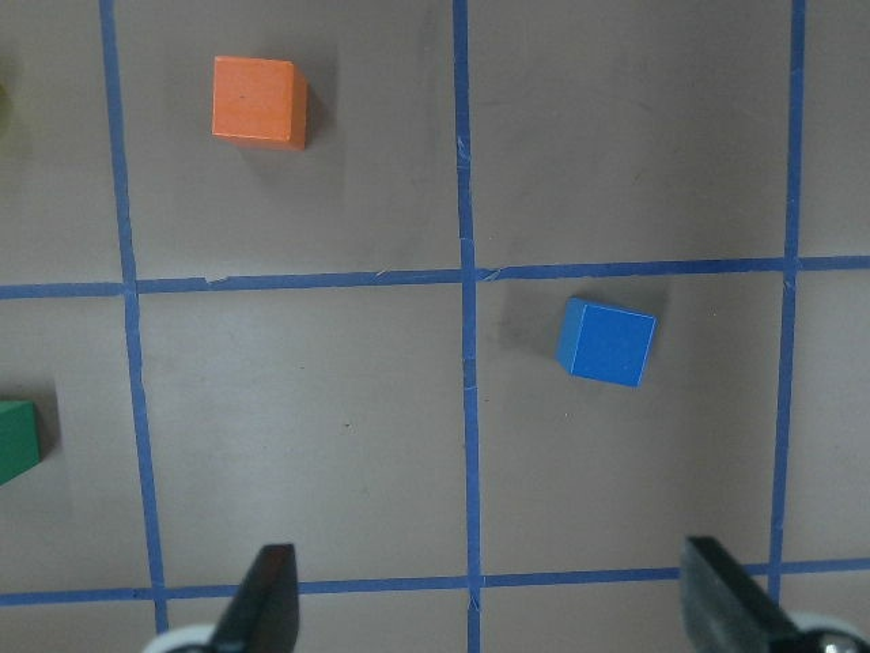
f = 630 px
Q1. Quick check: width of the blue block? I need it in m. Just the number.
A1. 0.06

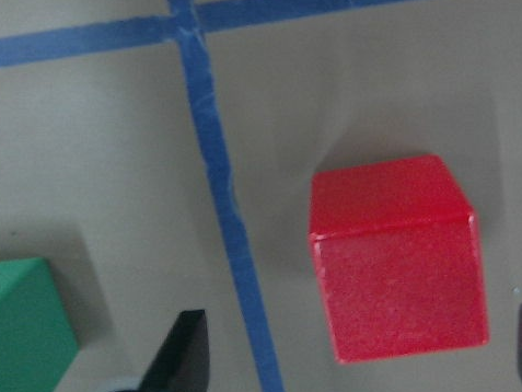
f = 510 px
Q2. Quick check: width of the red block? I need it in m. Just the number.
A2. 0.05

